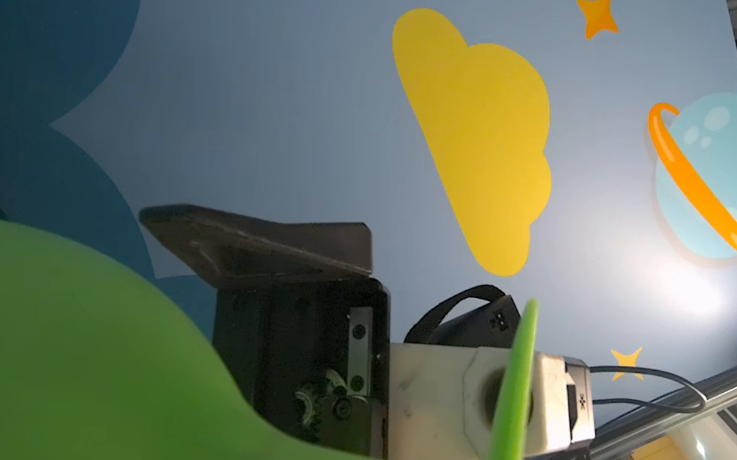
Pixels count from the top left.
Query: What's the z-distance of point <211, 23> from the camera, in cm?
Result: 65.2
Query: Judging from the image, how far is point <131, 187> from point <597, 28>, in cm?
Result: 63.5
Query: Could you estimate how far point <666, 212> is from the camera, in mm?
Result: 632
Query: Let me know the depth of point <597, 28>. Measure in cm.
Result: 58.8
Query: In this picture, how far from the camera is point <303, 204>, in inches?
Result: 27.4
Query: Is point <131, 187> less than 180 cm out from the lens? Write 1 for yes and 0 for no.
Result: 1
